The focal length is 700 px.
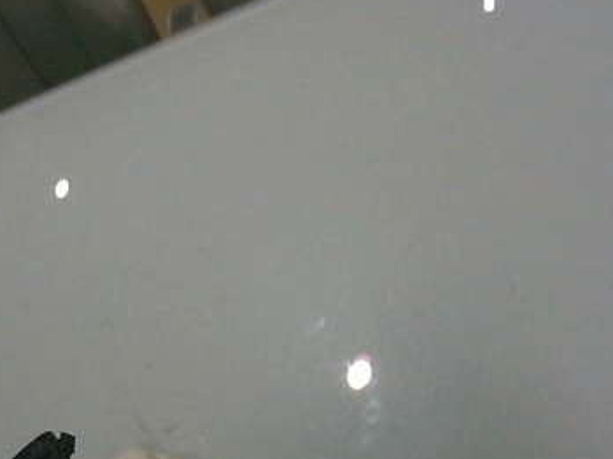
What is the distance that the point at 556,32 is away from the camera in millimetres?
505

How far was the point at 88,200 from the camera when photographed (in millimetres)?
603

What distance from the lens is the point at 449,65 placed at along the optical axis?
527 mm

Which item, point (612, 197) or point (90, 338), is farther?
point (90, 338)

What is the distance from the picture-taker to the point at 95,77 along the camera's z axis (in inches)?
27.79

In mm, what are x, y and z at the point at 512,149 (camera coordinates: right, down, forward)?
(132, -51, 461)

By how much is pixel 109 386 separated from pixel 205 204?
0.158 m

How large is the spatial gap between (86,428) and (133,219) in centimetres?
17.8

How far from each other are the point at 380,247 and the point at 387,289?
3.3cm

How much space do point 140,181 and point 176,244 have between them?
0.293 ft

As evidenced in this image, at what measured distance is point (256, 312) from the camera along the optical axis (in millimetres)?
462

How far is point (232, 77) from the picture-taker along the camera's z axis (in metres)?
0.619

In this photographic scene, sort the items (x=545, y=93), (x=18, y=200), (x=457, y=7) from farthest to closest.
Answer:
(x=18, y=200)
(x=457, y=7)
(x=545, y=93)

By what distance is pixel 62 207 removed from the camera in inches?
24.06

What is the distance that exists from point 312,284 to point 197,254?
10.4 cm

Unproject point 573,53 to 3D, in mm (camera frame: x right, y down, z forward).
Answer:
(179, -118, 488)

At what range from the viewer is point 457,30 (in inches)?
21.40

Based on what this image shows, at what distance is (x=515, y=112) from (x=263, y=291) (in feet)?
0.675

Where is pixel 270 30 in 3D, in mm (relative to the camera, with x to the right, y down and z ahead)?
(-33, -176, 635)

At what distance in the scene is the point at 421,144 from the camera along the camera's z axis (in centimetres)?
49.3

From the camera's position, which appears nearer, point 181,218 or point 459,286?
point 459,286

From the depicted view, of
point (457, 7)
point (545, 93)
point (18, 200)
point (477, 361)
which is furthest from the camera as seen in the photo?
point (18, 200)
